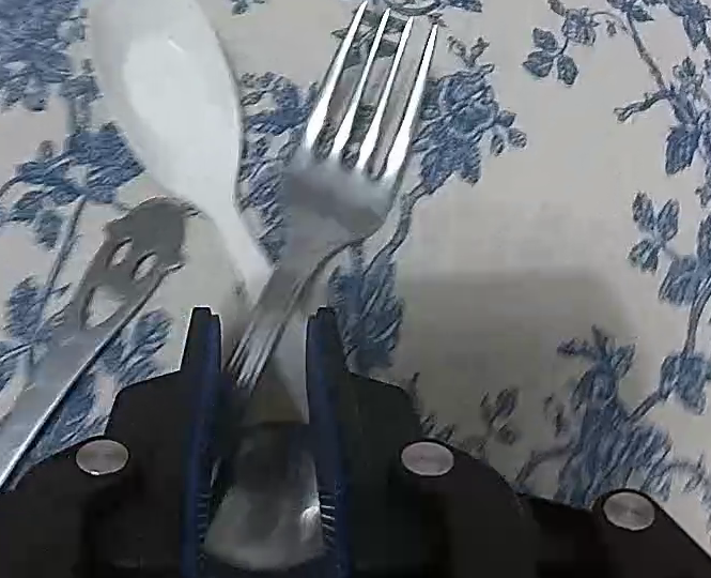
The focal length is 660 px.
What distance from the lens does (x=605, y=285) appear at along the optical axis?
152 millimetres

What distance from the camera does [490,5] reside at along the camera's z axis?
0.180 meters

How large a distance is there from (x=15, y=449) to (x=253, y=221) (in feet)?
0.250

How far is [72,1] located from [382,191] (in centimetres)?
11.2

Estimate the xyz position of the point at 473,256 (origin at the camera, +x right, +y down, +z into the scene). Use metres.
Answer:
(0.027, -0.007, 0.152)

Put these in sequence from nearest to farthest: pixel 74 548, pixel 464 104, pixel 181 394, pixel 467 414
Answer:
pixel 74 548
pixel 181 394
pixel 467 414
pixel 464 104

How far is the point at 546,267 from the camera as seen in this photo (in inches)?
6.02

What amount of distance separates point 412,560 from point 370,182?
101mm

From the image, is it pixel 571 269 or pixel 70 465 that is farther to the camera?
pixel 571 269

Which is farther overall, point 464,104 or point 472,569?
point 464,104

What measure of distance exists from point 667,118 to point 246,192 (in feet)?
0.396

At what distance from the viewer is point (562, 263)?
0.153 metres

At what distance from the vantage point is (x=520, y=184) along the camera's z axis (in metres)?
0.160

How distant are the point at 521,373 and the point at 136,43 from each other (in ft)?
0.416

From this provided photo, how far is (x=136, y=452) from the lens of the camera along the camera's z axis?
8.4 cm

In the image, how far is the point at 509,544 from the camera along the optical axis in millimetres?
72

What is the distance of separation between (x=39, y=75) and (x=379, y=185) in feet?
0.327

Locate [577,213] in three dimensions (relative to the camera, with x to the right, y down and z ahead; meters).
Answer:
(0.056, -0.017, 0.158)

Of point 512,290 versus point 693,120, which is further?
point 693,120

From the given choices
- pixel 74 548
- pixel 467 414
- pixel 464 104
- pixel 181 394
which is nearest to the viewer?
pixel 74 548

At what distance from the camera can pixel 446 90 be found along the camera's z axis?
0.551 feet

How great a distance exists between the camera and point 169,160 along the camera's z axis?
15.2cm

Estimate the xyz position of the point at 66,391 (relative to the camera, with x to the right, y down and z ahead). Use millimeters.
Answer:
(-62, 24, 134)
